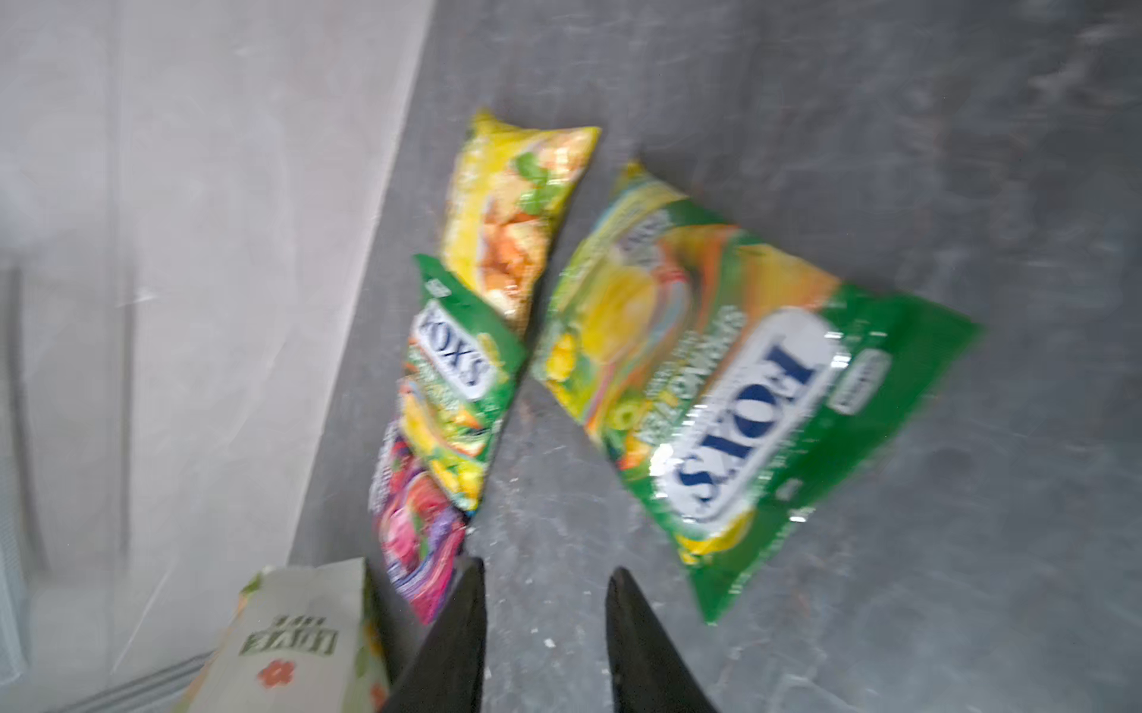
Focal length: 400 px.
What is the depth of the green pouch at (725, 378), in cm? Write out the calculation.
Physical size ≈ 15.5 cm
Edge pixels: (573, 255), (845, 476)
Size in pixels = √((845 - 573)² + (476 - 255)²) = 350 px
Distance = focal length · physical size / size in pixels = 400 · 15.5 / 350 = 17.7 cm
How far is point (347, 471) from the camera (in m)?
0.539
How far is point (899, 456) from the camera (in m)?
0.154
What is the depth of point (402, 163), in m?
0.444
